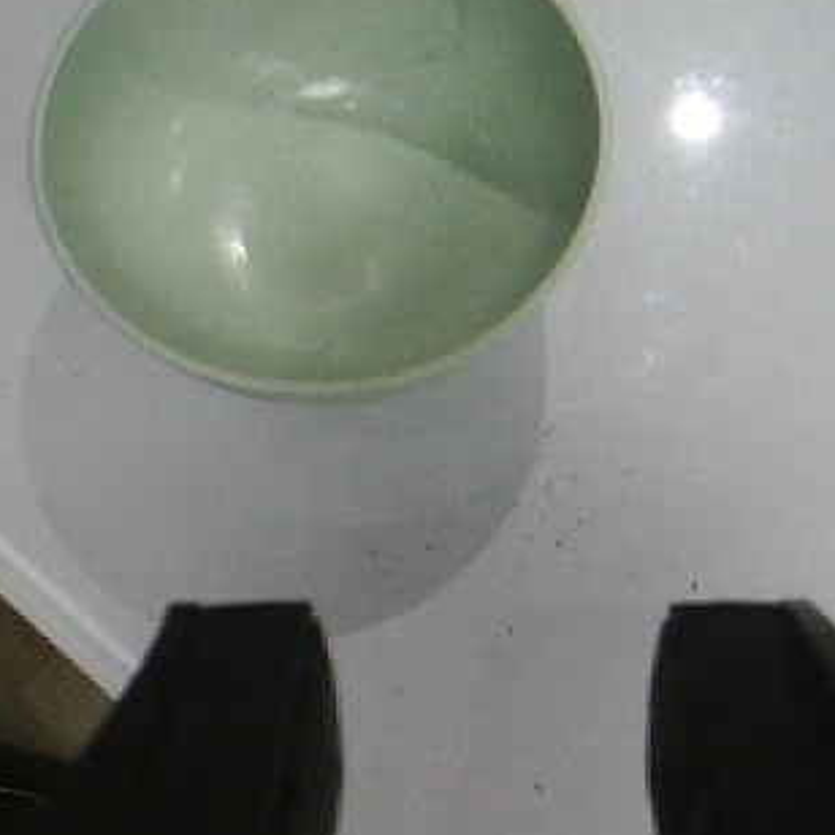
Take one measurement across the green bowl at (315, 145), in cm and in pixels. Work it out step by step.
Actual span ≈ 12.7 cm
Edge pixels: (33, 149), (600, 149)
Span in pixels = 600 − 33 = 567 px
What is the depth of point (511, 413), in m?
0.347
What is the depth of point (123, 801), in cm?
8.5
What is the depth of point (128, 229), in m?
0.327
